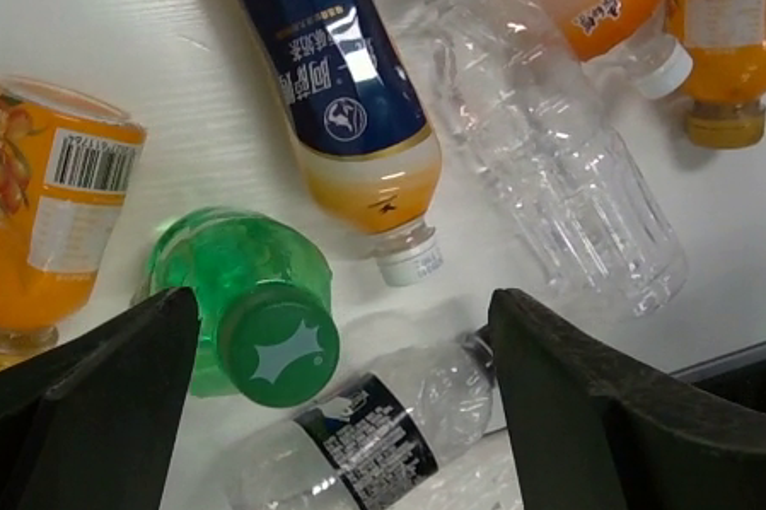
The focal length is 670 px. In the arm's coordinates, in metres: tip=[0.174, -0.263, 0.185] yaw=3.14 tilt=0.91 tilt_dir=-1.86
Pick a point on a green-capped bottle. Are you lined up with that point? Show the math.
Green-capped bottle: at (255, 273)
Spot straight below the gripper: (257, 265)
Gap right in the image ≈ -0.001 m
Gap up in the image ≈ -0.003 m
Image right, in the arm's axes = (cos(yaw), sin(yaw)) = (cos(3.14), sin(3.14)) = (-1.000, 0.002)
Image up, in the arm's axes = (-sin(yaw), cos(yaw)) = (-0.002, -1.000)
Move = gap right × image right + gap up × image up = -0.001 × (-1.000, 0.002) + (-0.003) × (-0.002, -1.000) = (0.001, 0.003) m
Goal = tip + move = (0.174, -0.263) + (0.001, 0.003) = (0.175, -0.260) m
Distance to move = √(0.001² + 0.003²) = 0.003 m
Lined up (within 0.02 m)? 0.003 < 0.02, so yes
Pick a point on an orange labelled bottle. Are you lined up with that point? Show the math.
Orange labelled bottle: at (40, 159)
Spot straight below the gripper: (257, 265)
Gap right in the image ≈ -0.071 m
Gap up in the image ≈ 0.038 m
Image right, in the arm's axes = (cos(yaw), sin(yaw)) = (cos(3.14), sin(3.14)) = (-1.000, 0.002)
Image up, in the arm's axes = (-sin(yaw), cos(yaw)) = (-0.002, -1.000)
Move = gap right × image right + gap up × image up = -0.071 × (-1.000, 0.002) + 0.038 × (-0.002, -1.000) = (0.071, -0.038) m
Goal = tip + move = (0.174, -0.263) + (0.071, -0.038) = (0.245, -0.301) m
Distance to move = √(0.071² + (-0.038)²) = 0.081 m
Lined up (within 0.02 m)? 0.081 ≥ 0.02, so no
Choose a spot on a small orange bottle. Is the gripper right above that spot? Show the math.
Small orange bottle: at (732, 5)
Spot straight below the gripper: (257, 265)
Gap right in the image ≈ 0.245 m
Gap up in the image ≈ 0.119 m
Image right, in the arm's axes = (cos(yaw), sin(yaw)) = (cos(3.14), sin(3.14)) = (-1.000, 0.002)
Image up, in the arm's axes = (-sin(yaw), cos(yaw)) = (-0.002, -1.000)
Move = gap right × image right + gap up × image up = 0.245 × (-1.000, 0.002) + 0.119 × (-0.002, -1.000) = (-0.245, -0.119) m
Goal = tip + move = (0.174, -0.263) + (-0.245, -0.119) = (-0.071, -0.382) m
Distance to move = √((-0.245)² + (-0.119)²) = 0.272 m
Lined up (within 0.02 m)? 0.272 ≥ 0.02, so no
